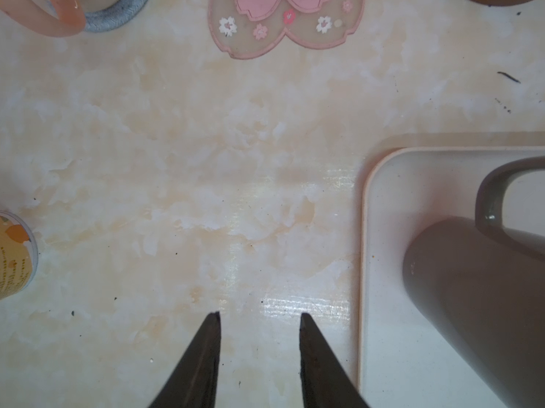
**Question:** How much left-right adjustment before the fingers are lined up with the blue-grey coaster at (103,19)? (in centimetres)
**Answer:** Probably 12.7 cm to the left.

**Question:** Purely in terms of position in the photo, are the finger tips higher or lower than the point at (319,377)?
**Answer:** The finger tips are higher in the photo.

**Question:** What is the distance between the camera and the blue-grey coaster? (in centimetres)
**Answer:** I'd estimate 20.1 cm.

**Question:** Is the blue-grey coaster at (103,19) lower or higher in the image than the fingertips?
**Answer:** The blue-grey coaster at (103,19) is higher in the image.

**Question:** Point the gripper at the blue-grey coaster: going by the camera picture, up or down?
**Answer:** Up.

